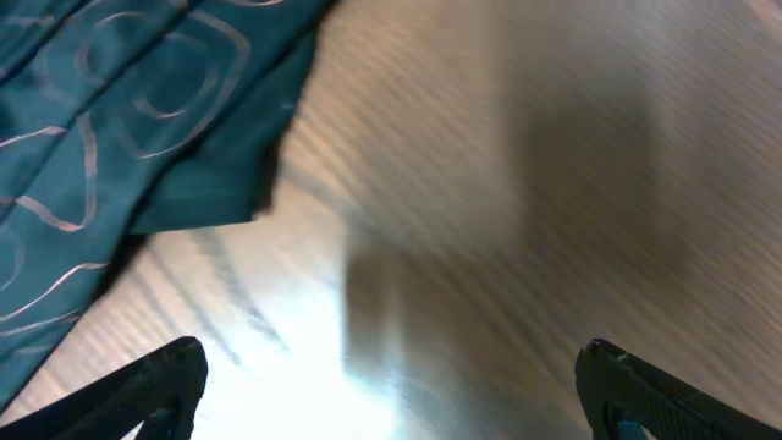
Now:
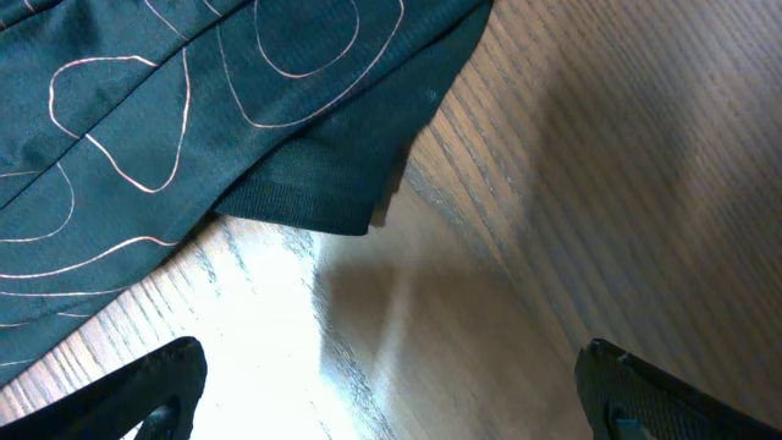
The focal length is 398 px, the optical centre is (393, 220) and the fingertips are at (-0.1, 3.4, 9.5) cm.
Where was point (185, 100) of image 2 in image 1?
[90, 152]
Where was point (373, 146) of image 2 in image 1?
[242, 153]
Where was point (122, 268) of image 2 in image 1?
[69, 295]
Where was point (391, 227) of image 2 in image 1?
[278, 213]
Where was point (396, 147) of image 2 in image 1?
[262, 150]
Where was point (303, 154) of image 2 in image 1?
[187, 172]
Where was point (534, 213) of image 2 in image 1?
[390, 176]
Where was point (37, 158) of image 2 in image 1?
out of view
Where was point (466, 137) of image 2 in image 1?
[321, 131]
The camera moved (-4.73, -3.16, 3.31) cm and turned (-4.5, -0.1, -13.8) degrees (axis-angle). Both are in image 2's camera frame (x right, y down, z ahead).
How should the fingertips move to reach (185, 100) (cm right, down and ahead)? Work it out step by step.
Match in image 1: (90, 152)
Lens distortion: small
Without the rotation = (90, 152) rotated by (4.5, 0.1, 13.8) degrees = (113, 47)
Shift in x = 113 - 185 = -72 px
Pixels from centre = 113 - 393 = -280 px
Depth = (focal length * move right - pixels from centre * move ahead) / shift = (398 * (-4.73) - (-280) * 3.31) / (-72) = (-1882.54 - (-926.8)) / (-72) = -955.74 / (-72) = 13.3 cm
Right of the camera = (x - centre x) * depth / focal length = (185 - 393) * 13.3 / 398 = -7.0 cm
Down from the camera = (y - centre y) * depth / focal length = (100 - 220) * 13.3 / 398 = -4.0 cm
Offset = (right, down, depth) - fingertips = (-7.0, -4.0, 13.3) - (-0.1, 3.4, 9.5) = (-6.9, -7.4, 3.8) cm
Would the fingertips close on that exact spot? no
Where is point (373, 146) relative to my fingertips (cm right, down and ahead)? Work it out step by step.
Match in image 1: (242, 153)
Lens distortion: small
Without the rotation = (242, 153) rotated by (4.5, 0.1, 13.8) degrees = (264, 86)
Shift in x = 264 - 373 = -109 px
Pixels from centre = 264 - 393 = -129 px
Depth = (focal length * move right - pixels from centre * move ahead) / shift = (398 * (-4.73) - (-129) * 3.31) / (-109) = (-1882.54 - (-426.99)) / (-109) = -1455.55 / (-109) = 13.4 cm
Right of the camera = (x - centre x) * depth / focal length = (373 - 393) * 13.4 / 398 = -0.7 cm
Down from the camera = (y - centre y) * depth / focal length = (146 - 220) * 13.4 / 398 = -2.5 cm
Offset = (right, down, depth) - fingertips = (-0.7, -2.5, 13.4) - (-0.1, 3.4, 9.5) = (-0.6, -5.9, 3.9) cm
Would the fingertips close on that exact spot? no
